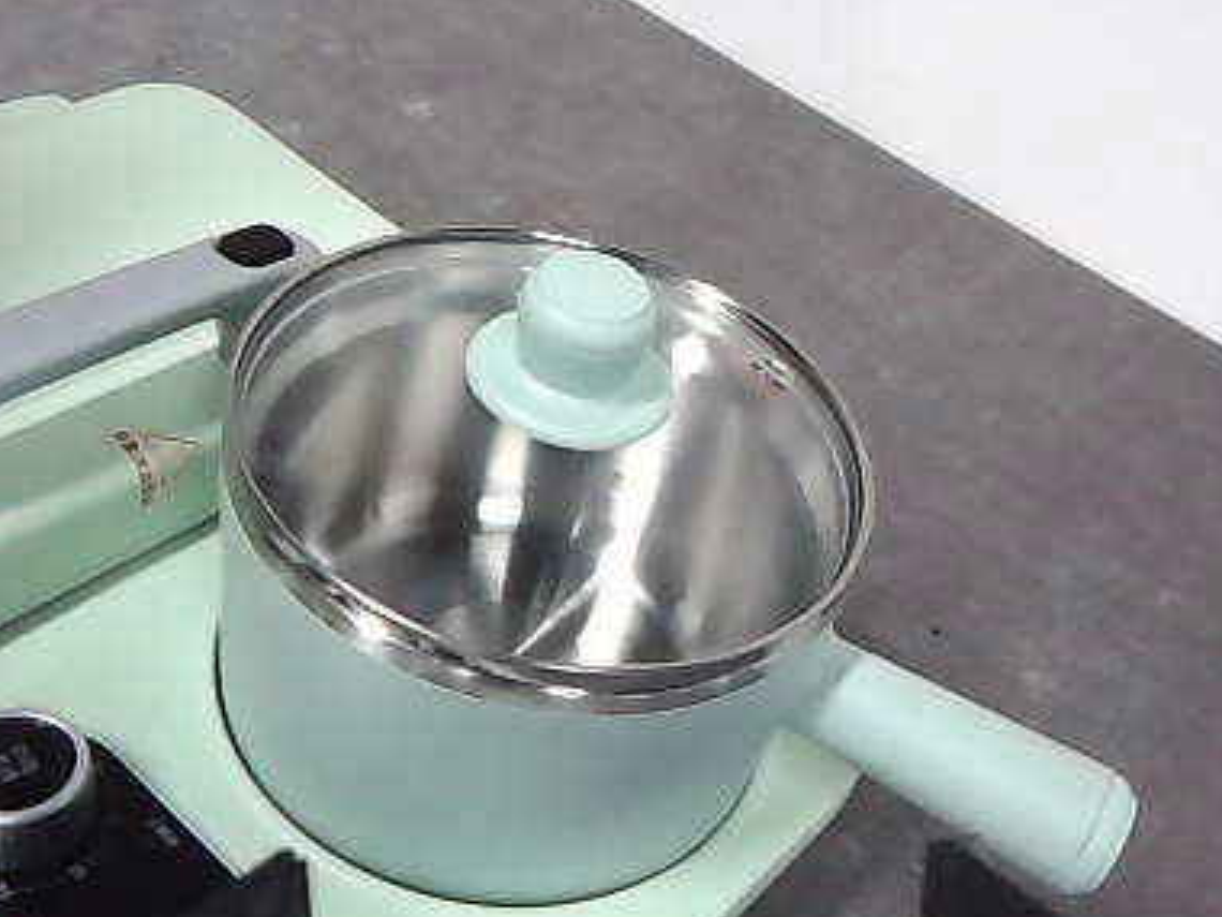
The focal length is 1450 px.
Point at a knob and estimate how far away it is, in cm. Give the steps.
Pixel: (14, 770)
Edges: (16, 712), (16, 873)
Span in pixels = 873 - 712 = 161 px
True span ≈ 3.7 cm
Depth = focal length · true span / span in pixels = 1450 · 3.7 / 161 = 33.3 cm
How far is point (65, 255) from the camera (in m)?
0.44
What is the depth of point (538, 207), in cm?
68.6
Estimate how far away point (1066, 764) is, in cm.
34.1
